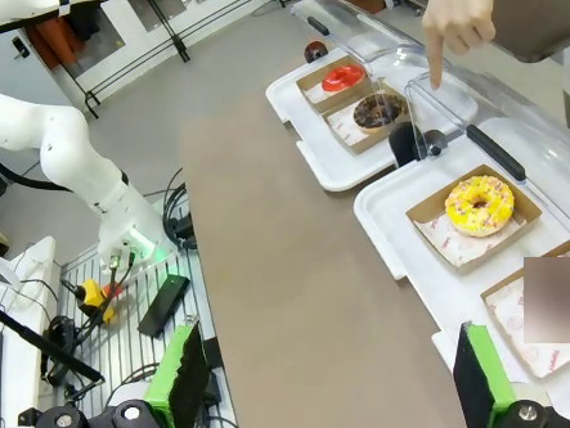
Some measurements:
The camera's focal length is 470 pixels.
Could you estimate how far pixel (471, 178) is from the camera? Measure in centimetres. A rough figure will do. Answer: 63
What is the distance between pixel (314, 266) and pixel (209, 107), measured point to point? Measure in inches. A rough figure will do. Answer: 99
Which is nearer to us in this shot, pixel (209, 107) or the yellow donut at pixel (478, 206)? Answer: yellow donut at pixel (478, 206)
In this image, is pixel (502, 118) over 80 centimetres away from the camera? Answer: no
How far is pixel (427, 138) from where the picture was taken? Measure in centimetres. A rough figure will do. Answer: 66
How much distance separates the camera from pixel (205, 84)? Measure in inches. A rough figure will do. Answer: 130
